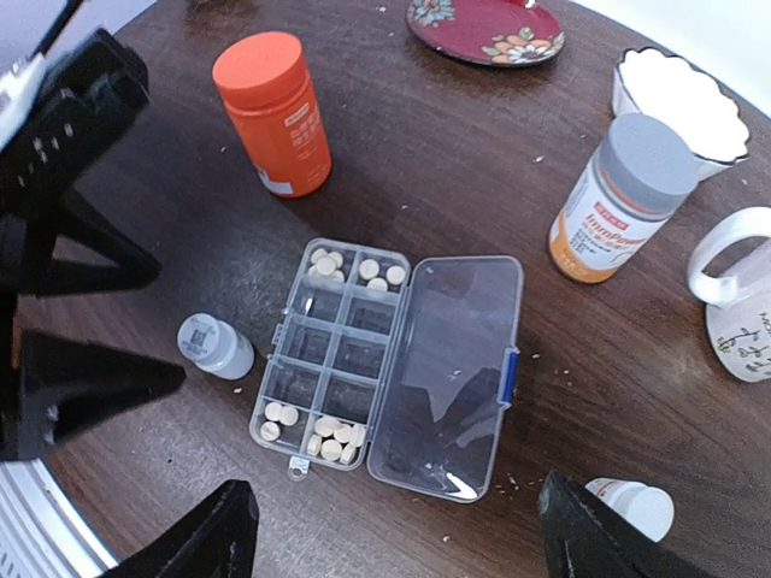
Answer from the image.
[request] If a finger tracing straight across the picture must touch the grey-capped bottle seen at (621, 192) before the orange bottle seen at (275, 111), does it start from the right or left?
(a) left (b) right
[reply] b
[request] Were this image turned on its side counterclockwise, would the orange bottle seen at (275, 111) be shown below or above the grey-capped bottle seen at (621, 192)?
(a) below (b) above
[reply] a
